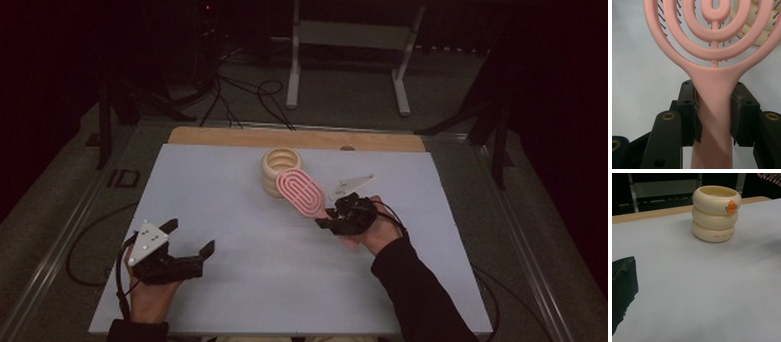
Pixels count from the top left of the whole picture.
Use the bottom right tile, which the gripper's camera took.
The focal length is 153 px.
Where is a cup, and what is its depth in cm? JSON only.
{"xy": [716, 213], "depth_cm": 29.5}
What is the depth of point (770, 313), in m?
0.214
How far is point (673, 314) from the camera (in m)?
0.203
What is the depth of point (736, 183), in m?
2.464
